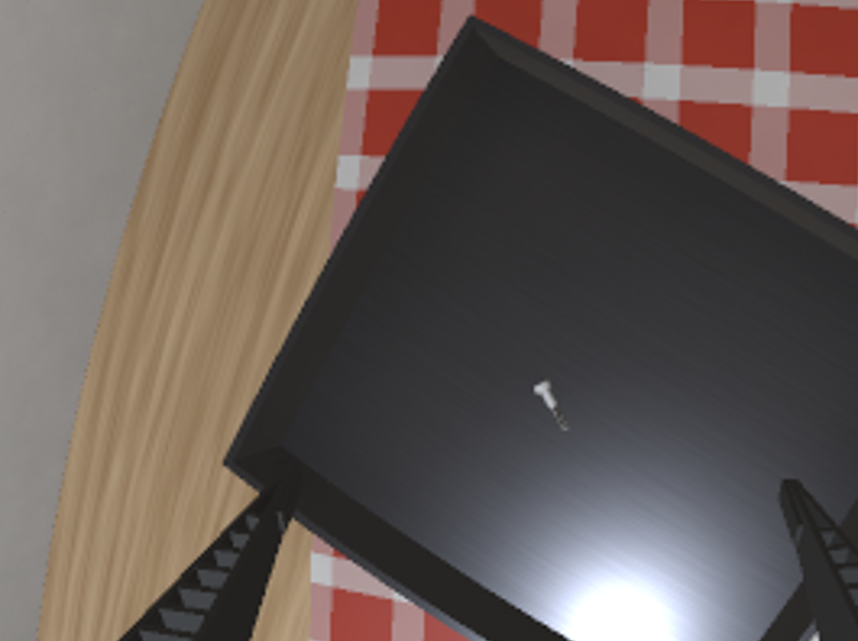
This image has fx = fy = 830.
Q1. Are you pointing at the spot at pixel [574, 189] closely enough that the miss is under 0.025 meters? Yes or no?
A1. Yes

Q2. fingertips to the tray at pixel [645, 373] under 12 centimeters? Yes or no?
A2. No

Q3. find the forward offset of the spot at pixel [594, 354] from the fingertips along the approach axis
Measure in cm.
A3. 17.6 centimeters

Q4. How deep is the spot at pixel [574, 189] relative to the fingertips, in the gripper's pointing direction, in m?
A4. 0.208 meters

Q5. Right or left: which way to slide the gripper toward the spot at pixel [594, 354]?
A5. Right

